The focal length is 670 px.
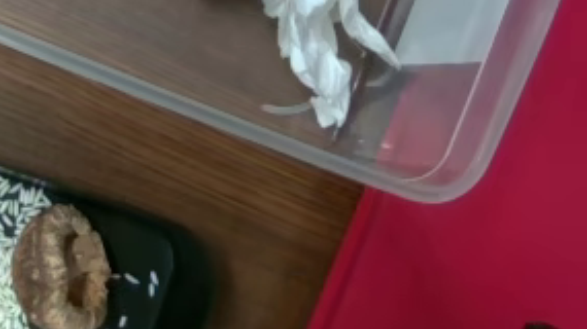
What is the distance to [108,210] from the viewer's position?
276 mm

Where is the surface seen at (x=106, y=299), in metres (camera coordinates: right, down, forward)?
(-0.074, 0.053, 0.260)

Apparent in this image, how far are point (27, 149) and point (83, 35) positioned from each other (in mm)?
53

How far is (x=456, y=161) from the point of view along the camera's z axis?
8.50 inches

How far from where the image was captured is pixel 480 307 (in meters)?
0.330

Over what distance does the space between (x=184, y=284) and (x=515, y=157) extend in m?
0.165

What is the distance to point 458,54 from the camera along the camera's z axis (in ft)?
0.794

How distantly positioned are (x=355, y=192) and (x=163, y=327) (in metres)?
0.104

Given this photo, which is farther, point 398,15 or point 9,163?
point 398,15

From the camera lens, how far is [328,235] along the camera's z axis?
30.9 centimetres

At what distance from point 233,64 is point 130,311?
11.5cm

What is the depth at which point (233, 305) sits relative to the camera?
297mm

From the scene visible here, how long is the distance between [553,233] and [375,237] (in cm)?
8.9

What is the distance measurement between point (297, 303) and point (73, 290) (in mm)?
103

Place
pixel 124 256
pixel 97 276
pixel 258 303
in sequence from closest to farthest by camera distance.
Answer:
1. pixel 97 276
2. pixel 124 256
3. pixel 258 303

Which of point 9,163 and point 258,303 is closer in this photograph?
point 9,163

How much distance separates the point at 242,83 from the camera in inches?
11.49

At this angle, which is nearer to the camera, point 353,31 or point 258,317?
point 353,31

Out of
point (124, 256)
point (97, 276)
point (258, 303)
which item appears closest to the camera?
point (97, 276)

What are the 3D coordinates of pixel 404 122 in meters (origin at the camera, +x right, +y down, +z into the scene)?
(0.041, -0.016, 0.263)

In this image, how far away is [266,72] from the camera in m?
0.295

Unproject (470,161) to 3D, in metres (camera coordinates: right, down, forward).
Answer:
(0.052, -0.001, 0.212)

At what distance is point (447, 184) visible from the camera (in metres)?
0.211
